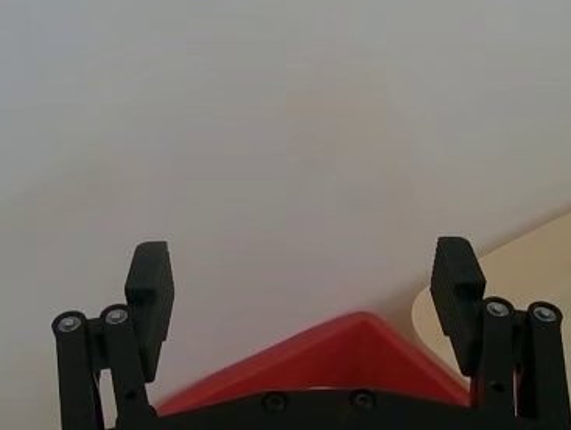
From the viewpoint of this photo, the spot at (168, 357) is 40 centimetres away.
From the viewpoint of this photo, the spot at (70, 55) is 29 centimetres away.
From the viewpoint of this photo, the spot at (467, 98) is 44 centimetres away.
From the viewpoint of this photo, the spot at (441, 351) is 44 centimetres away.
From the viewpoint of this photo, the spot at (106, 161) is 32 centimetres away.
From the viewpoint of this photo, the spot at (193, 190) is 36 centimetres away.
